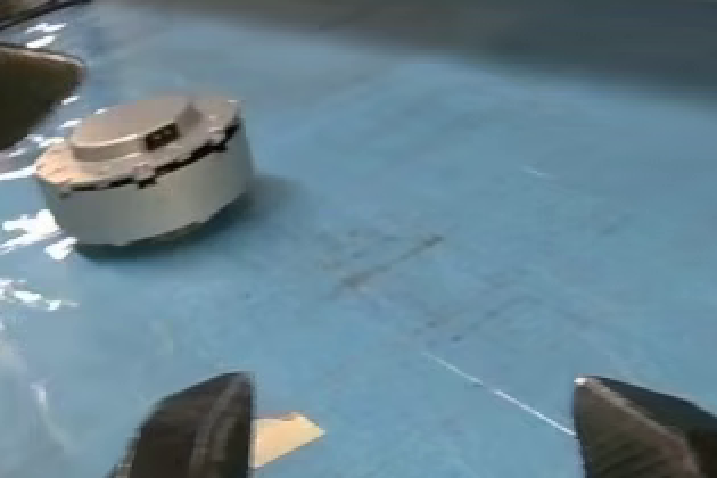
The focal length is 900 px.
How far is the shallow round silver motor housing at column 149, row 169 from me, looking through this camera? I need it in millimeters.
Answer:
About 362 mm from the camera.
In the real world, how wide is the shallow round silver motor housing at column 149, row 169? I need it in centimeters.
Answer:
The shallow round silver motor housing at column 149, row 169: about 8.7 cm.
